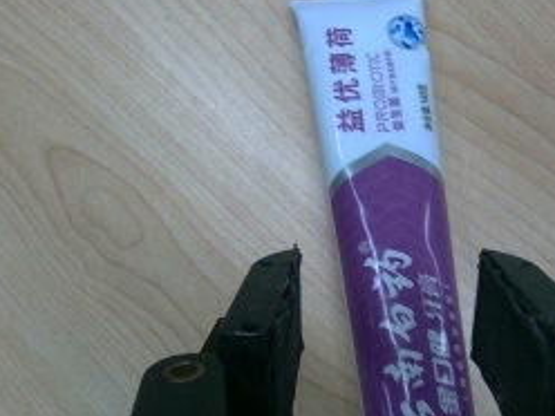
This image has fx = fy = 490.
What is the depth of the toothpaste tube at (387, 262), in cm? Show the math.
Physical size: about 3.2 cm
Edge pixels: (342, 268), (453, 254)
Size in pixels = sqrt((453 - 342)^2 + (268 - 254)^2) = 112 px
Depth = focal length * physical size / size in pixels = 490 * 3.2 / 112 = 14.0 cm
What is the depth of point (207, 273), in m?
0.15
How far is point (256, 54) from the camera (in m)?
0.17
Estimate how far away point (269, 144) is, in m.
0.16
